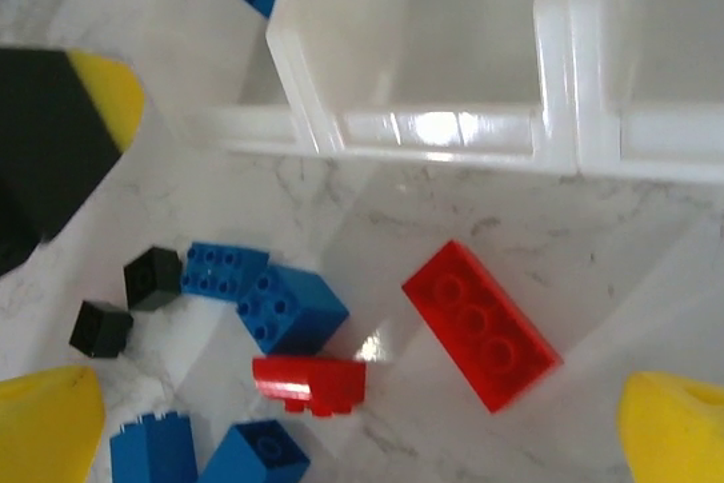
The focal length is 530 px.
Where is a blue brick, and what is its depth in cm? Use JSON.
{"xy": [154, 466], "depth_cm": 27.7}
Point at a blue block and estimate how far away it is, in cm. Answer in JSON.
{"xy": [255, 470], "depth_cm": 23.7}
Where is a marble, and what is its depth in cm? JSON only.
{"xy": [638, 275], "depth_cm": 20.3}
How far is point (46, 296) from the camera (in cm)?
42.9
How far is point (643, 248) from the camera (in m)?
0.205
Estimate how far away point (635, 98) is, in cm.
21.9
